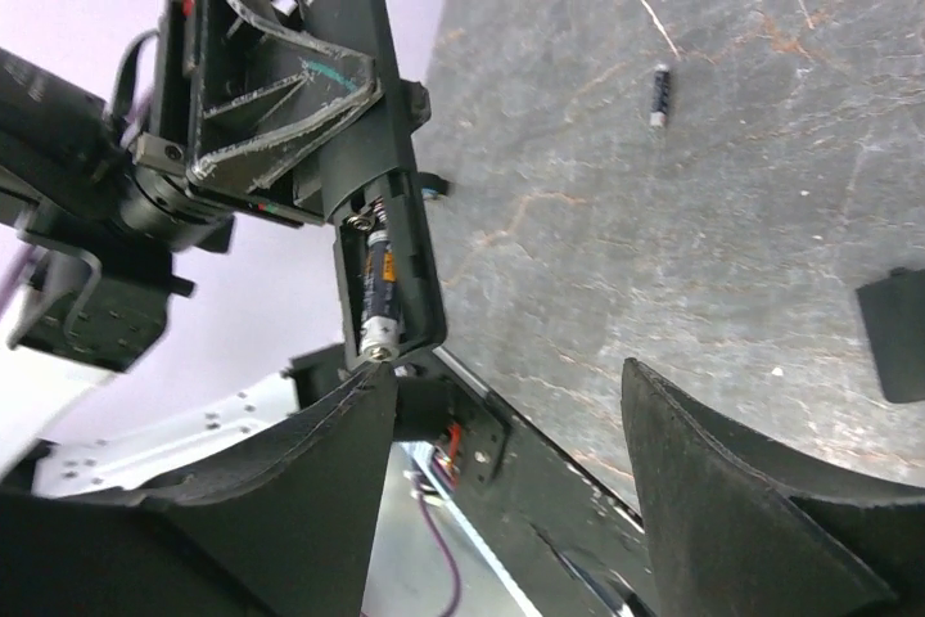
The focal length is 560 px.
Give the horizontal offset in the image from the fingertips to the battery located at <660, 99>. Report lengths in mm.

right: 102 mm

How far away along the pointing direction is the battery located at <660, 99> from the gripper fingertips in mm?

265 mm

